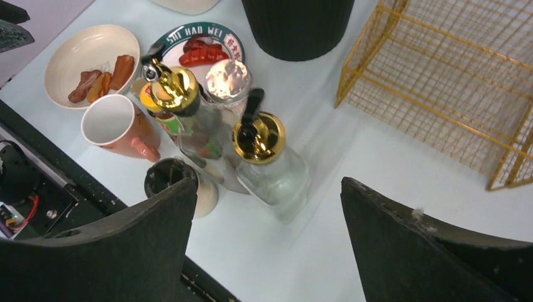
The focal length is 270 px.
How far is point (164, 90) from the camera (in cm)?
18.6
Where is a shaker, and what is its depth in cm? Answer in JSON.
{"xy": [273, 171], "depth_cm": 19.2}
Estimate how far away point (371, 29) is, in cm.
36.4
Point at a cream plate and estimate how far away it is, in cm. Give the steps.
Location: (89, 51)
Endpoints: (44, 85), (139, 46)
Apparent span = √((139 - 44)² + (85 - 46)²) = 103 px
True span ≈ 19.5 cm
Distance from the camera = focal length · true span / apparent span = 270 · 19.5 / 103 = 51.1 cm
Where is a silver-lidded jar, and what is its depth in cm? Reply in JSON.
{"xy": [228, 77], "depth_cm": 32.6}
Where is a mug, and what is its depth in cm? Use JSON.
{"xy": [108, 117], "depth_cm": 42.0}
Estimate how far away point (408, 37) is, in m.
0.48
